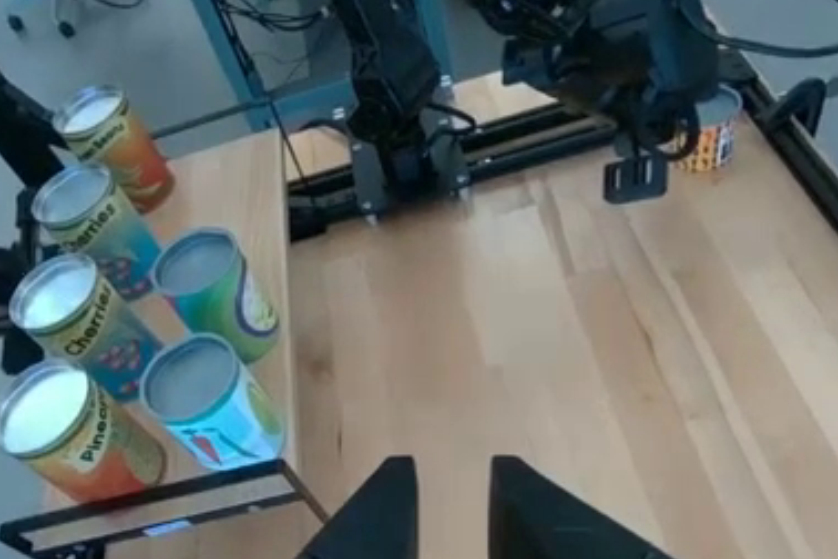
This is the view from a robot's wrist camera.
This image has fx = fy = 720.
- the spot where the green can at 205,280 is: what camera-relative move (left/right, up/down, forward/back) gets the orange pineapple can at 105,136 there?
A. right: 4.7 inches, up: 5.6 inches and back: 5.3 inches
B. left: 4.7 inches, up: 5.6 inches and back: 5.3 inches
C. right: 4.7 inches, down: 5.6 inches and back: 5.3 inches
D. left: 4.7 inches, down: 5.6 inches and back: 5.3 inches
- C
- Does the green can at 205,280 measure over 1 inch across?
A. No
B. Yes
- B
